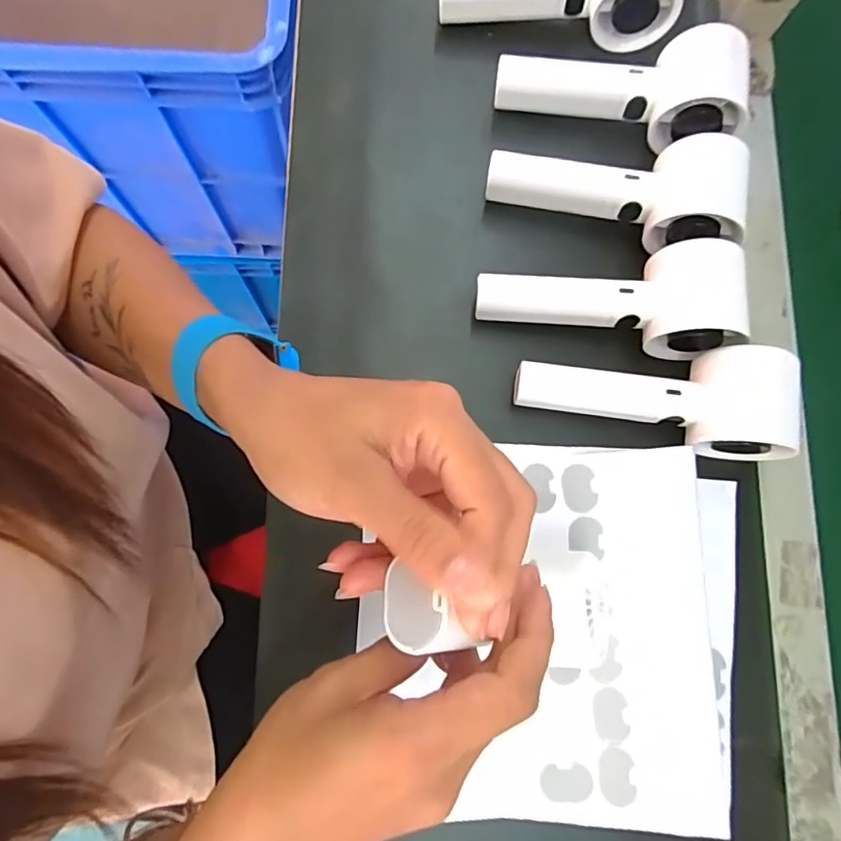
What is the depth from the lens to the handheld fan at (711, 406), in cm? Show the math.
Edges: (513, 402), (801, 402)
Actual span parallel to the image plane ≈ 16.9 cm
Span in pixels = 801 − 513 = 288 px
Focal length ≈ 550 px
Distance from the camera = focal length × actual span ÷ span in pixels = 550 × 16.9 ÷ 288 = 32.3 cm
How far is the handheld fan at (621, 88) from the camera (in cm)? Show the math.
Edges: (493, 106), (749, 66)
Actual span parallel to the image plane ≈ 16.7 cm
Span in pixels = √((749 − 493)² + (106 − 66)²) = 259 px
Distance from the camera = focal length × actual span ÷ span in pixels = 550 × 16.7 ÷ 259 = 35.5 cm
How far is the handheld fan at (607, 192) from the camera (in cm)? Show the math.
Edges: (485, 198), (748, 174)
Actual span parallel to the image plane ≈ 16.7 cm
Span in pixels = √((748 − 485)² + (198 − 174)²) = 264 px
Distance from the camera = focal length × actual span ÷ span in pixels = 550 × 16.7 ÷ 264 = 34.8 cm
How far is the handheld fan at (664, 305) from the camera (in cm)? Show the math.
Edges: (475, 318), (745, 275)
Actual span parallel to the image plane ≈ 16.6 cm
Span in pixels = √((745 − 475)² + (318 − 275)²) = 273 px
Distance from the camera = focal length × actual span ÷ span in pixels = 550 × 16.6 ÷ 273 = 33.4 cm
